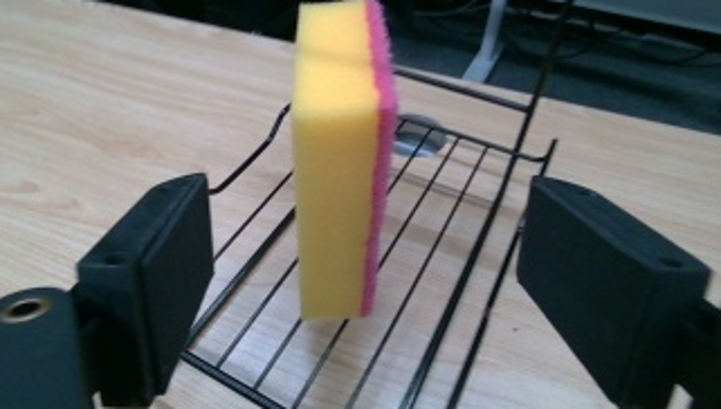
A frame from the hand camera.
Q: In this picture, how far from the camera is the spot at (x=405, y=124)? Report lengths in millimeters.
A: 358 mm
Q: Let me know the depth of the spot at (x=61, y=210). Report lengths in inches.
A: 12 in
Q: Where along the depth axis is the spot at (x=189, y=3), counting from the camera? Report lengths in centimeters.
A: 141 cm
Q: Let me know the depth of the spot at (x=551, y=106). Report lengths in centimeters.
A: 38 cm
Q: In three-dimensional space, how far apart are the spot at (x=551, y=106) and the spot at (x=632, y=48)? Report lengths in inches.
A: 62 in
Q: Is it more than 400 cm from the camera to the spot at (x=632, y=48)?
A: no
